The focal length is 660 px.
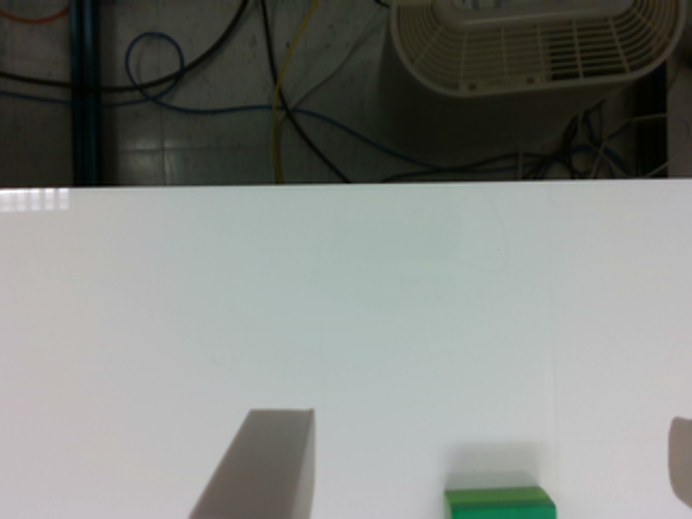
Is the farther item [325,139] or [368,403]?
[325,139]

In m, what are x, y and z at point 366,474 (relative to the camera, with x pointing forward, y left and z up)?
(0.410, -0.012, -0.134)

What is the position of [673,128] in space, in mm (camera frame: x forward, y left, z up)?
(1335, -651, 258)

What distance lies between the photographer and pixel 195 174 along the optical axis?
1371 mm

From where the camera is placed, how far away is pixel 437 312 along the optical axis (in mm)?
408

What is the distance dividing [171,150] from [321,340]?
1059 mm

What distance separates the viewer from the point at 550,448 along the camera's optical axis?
1.347 feet

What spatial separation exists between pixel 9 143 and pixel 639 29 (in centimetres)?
116.5

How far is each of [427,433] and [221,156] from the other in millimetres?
1057

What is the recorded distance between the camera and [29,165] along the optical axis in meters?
1.35

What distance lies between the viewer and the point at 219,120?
4.492 feet

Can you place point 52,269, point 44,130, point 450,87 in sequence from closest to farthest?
point 52,269, point 450,87, point 44,130

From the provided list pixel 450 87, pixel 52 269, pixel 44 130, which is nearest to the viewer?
pixel 52 269

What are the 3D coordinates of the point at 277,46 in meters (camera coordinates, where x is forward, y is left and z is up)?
(1.362, 0.142, 0.433)

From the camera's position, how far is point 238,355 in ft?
1.34

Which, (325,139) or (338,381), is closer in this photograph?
(338,381)

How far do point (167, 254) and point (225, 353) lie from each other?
0.07m

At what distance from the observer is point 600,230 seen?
1.338 ft

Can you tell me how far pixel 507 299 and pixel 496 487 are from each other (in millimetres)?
116

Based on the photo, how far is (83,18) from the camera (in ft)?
4.36

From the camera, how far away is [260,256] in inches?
16.03

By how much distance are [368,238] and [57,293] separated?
19.3 cm

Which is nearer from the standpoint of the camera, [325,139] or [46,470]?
[46,470]
